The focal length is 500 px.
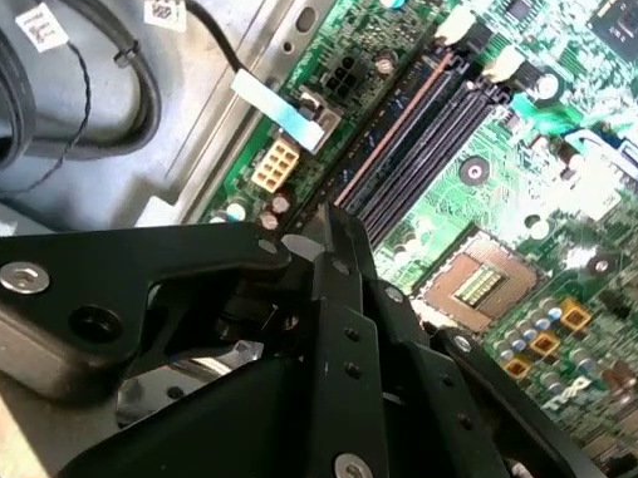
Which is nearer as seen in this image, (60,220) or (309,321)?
(309,321)

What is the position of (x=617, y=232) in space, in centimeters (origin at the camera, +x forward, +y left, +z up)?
(20.7, -12.5, 0.3)

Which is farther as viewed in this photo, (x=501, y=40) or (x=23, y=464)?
(x=501, y=40)

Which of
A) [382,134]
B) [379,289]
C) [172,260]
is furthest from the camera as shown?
[382,134]

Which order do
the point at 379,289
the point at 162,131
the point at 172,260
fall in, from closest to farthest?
1. the point at 172,260
2. the point at 379,289
3. the point at 162,131

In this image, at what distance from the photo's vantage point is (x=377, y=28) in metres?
0.17

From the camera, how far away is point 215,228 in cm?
10.8

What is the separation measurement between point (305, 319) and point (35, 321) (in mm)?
49

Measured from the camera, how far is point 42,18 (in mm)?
174

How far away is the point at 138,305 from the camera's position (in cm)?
7.5

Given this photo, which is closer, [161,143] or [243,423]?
[243,423]

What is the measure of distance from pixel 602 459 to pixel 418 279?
0.491ft

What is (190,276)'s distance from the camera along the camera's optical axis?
9.2 cm

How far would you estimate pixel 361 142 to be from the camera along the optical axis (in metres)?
0.18

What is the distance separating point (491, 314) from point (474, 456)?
16.1 centimetres

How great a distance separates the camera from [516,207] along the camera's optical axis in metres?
0.20

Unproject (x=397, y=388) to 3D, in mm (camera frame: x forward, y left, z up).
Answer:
(95, -15, -29)

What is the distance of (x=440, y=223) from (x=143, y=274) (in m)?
0.15

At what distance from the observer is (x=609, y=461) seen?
25.0 centimetres

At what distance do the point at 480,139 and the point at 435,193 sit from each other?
27mm

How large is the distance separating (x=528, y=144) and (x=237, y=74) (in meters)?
0.11

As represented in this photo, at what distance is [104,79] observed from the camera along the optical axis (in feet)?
0.65

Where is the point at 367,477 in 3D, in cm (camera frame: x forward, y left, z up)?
(6.3, -0.6, -3.1)
